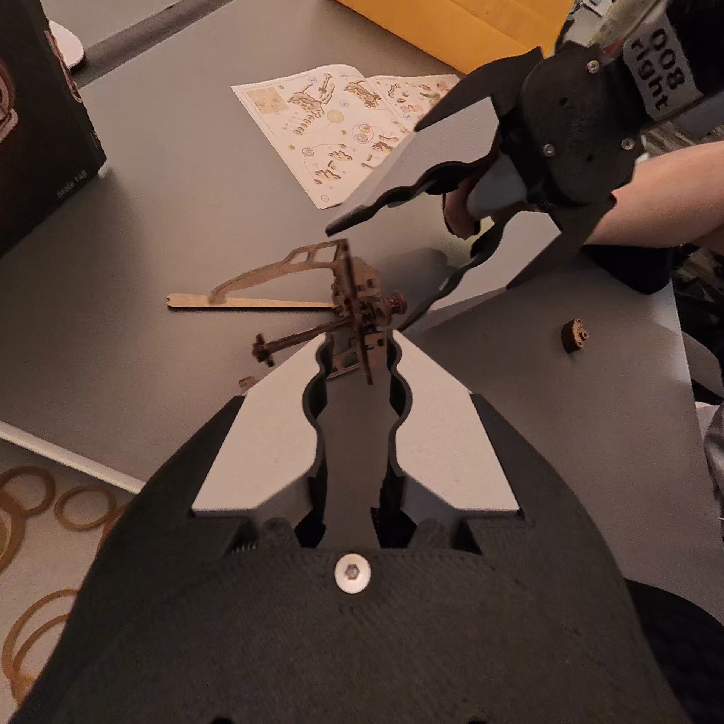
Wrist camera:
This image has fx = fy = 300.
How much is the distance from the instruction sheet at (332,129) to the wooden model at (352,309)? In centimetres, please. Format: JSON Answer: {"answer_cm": 21.6}
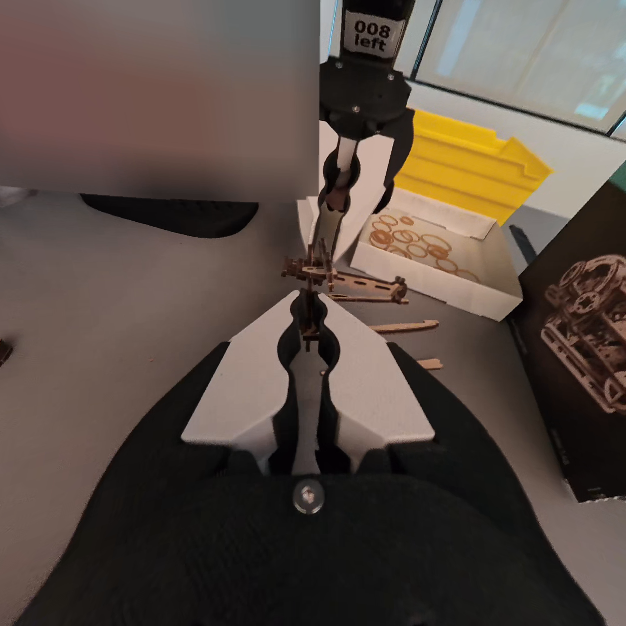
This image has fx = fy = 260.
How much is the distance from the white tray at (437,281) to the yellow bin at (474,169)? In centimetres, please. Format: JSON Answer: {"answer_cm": 19.6}
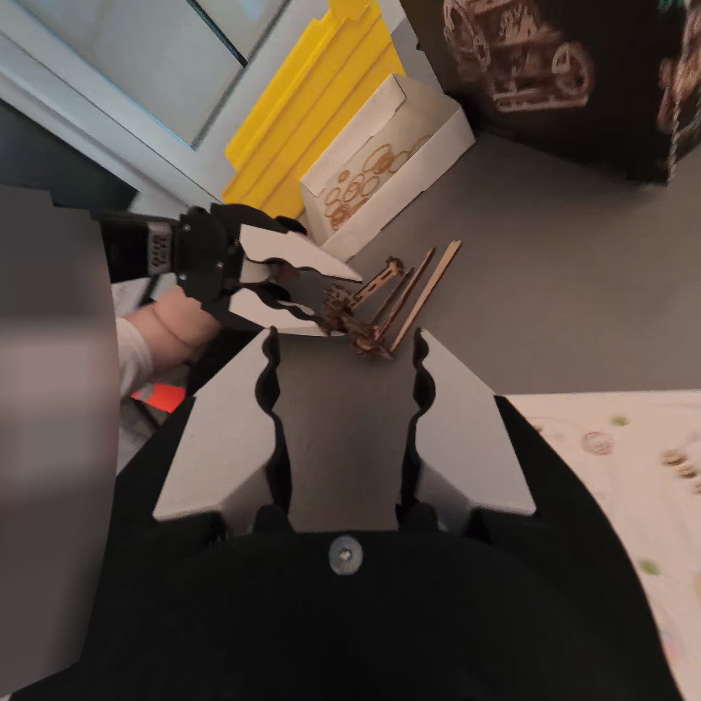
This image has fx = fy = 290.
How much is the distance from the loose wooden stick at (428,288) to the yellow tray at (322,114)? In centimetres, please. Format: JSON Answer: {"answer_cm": 30.2}
